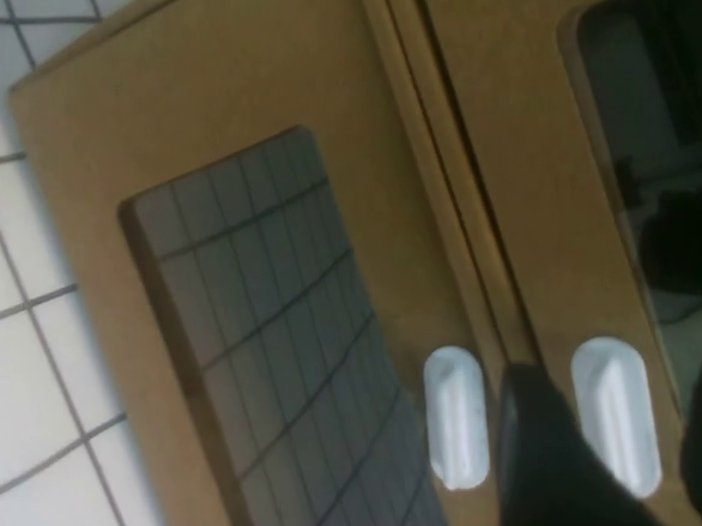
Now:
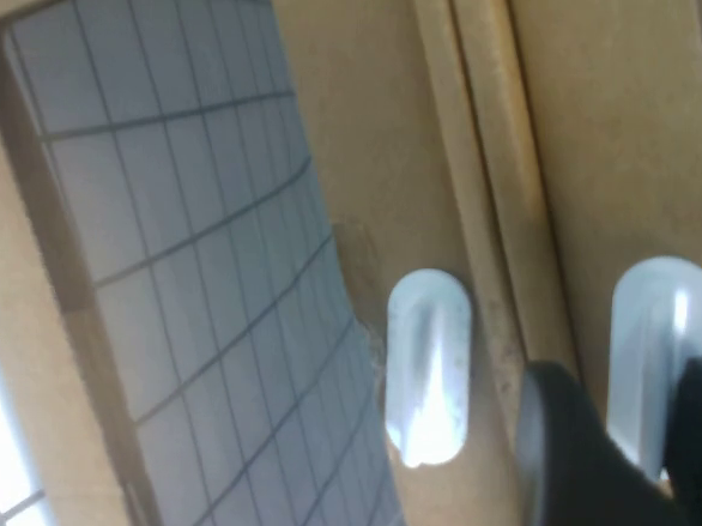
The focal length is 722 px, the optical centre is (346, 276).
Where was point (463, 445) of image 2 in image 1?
[488, 472]
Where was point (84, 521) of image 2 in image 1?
out of view
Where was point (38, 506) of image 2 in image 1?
out of view
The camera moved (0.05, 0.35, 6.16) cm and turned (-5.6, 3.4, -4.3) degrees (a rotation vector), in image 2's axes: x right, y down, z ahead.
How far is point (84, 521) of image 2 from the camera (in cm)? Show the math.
In image 1: out of view, so can't triangulate
Depth ≈ 20.0 cm
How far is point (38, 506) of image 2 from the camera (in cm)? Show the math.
In image 1: out of view, so can't triangulate
Depth ≈ 20.9 cm
